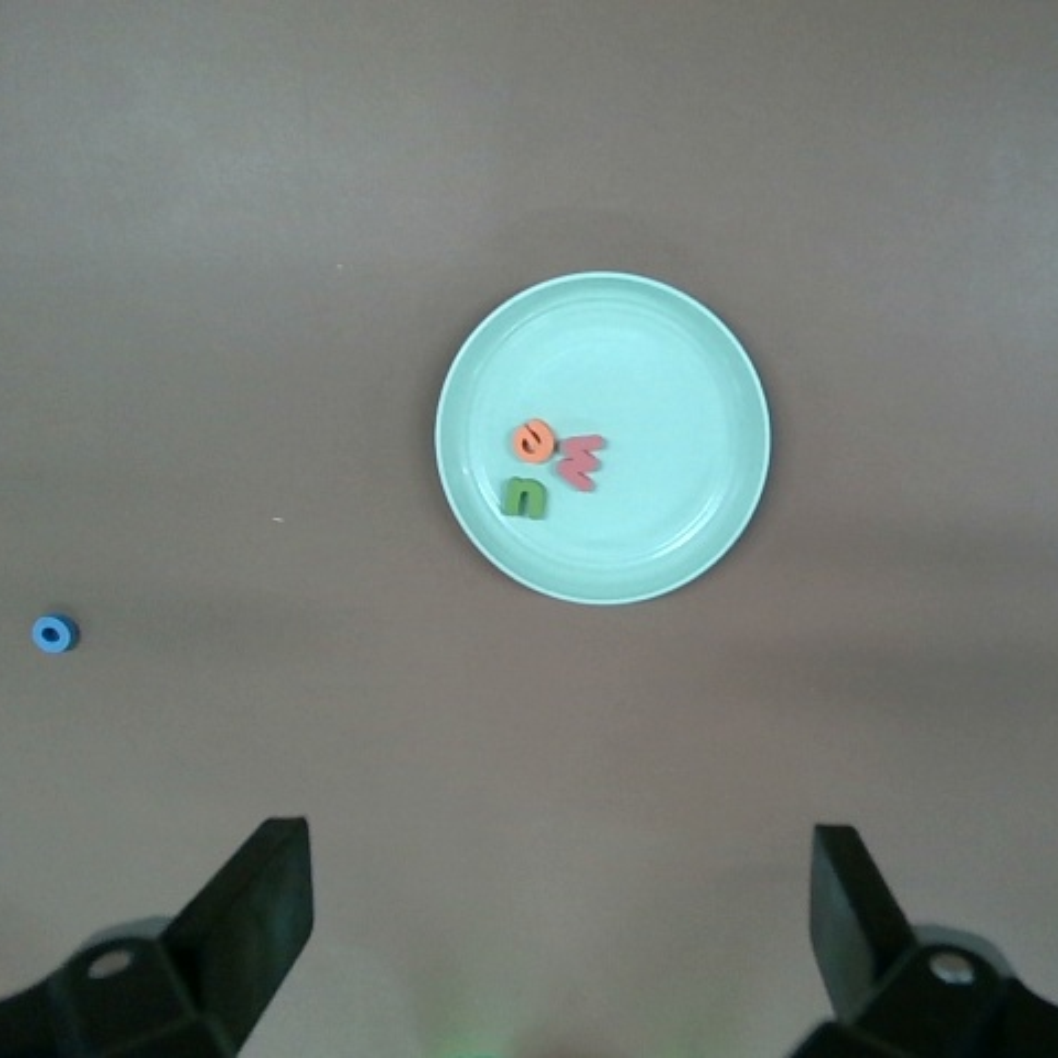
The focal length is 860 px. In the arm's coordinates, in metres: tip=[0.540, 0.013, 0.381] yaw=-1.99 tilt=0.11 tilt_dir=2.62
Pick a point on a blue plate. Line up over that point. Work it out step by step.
Blue plate: at (598, 353)
Going straight down, the gripper lands at: (607, 494)
Error right in the picture ~ -0.003 m
Error up in the picture ~ 0.086 m
Picture right, in the arm's axes = (cos(yaw), sin(yaw)) = (cos(-1.99), sin(-1.99)) = (-0.407, -0.913)
Picture up, in the arm's axes = (-sin(yaw), cos(yaw)) = (0.913, -0.407)
Move = error right * picture right + error up * picture up = -0.003 * (-0.407, -0.913) + 0.086 * (0.913, -0.407) = (0.080, -0.032) m
New position = tip + move = (0.540, 0.013) + (0.080, -0.032) = (0.620, -0.019) m
Distance to move = sqrt(0.080**2 + (-0.032)**2) = 0.086 m
Lined up before the move (within 0.02 m)? 0.086 >= 0.02, so no
